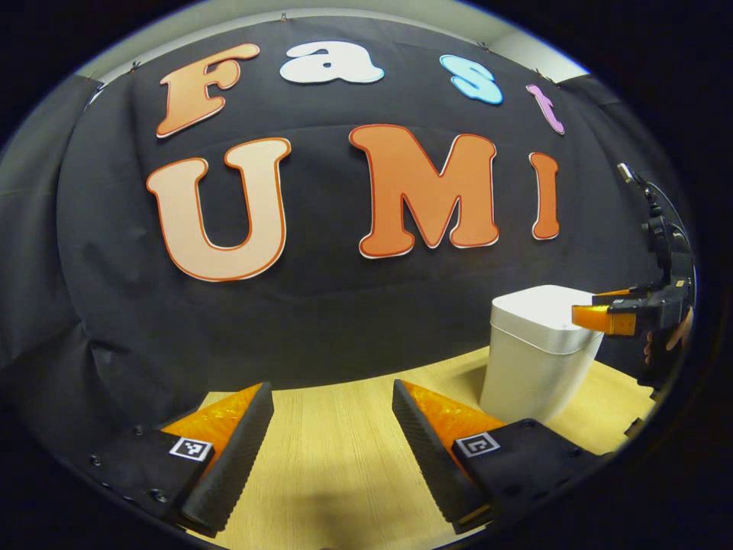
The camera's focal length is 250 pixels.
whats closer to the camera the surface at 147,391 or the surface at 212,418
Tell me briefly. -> The surface at 212,418.
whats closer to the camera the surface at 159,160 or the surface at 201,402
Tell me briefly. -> The surface at 159,160.
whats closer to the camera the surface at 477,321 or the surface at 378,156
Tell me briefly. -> The surface at 378,156.
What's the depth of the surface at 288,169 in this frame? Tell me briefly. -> It's roughly 416 mm from the lens.
